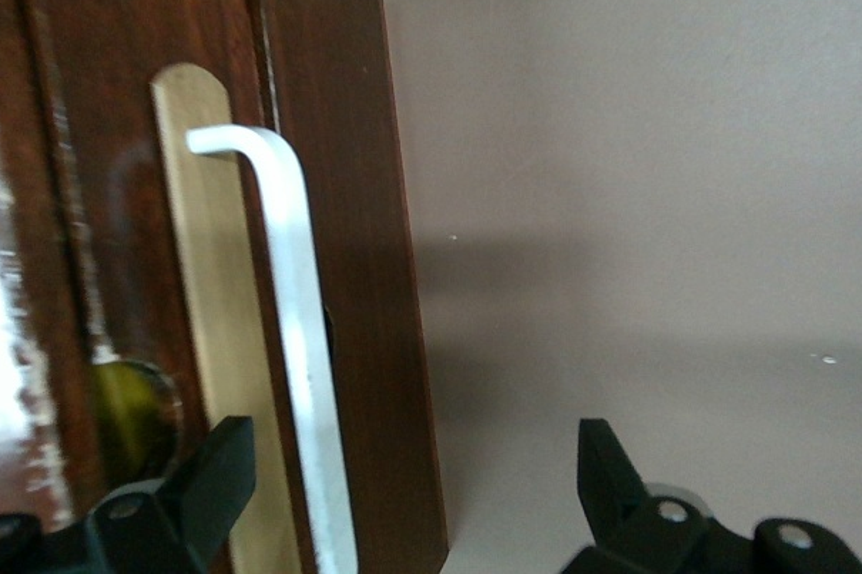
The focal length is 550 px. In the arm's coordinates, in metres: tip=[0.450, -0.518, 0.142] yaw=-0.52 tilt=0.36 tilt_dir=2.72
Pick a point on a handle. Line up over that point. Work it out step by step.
Handle: at (277, 164)
Spot straight below the gripper: (527, 319)
Error right in the picture ≈ -0.038 m
Error up in the picture ≈ 0.084 m
Picture right, in the arm's axes = (cos(yaw), sin(yaw)) = (cos(-0.52), sin(-0.52)) = (0.868, -0.497)
Picture up, in the arm's axes = (-sin(yaw), cos(yaw)) = (0.497, 0.868)
Move = error right × picture right + error up × picture up = -0.038 × (0.868, -0.497) + 0.084 × (0.497, 0.868) = (0.009, 0.092) m
Goal = tip + move = (0.450, -0.518) + (0.009, 0.092) = (0.459, -0.426) m
Distance to move = √(0.009² + 0.092²) = 0.092 m
Lined up to begin with (within 0.02 m)? 0.092 ≥ 0.02, so no
